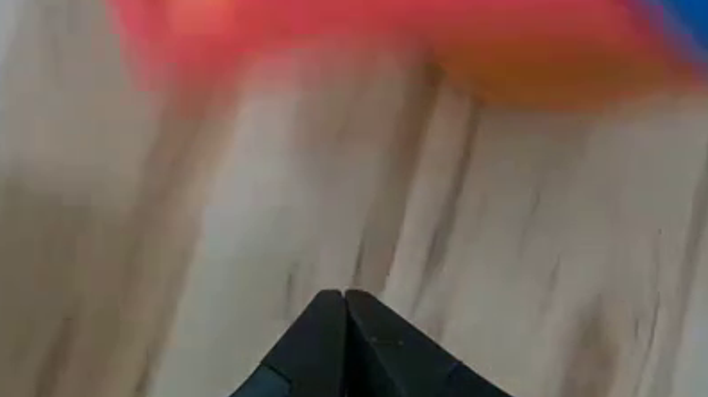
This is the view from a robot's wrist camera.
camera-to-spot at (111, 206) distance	10.7 centimetres
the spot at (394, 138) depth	13.4 centimetres
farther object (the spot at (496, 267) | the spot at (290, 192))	the spot at (496, 267)
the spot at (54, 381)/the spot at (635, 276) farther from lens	the spot at (635, 276)
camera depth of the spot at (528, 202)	15.0 centimetres
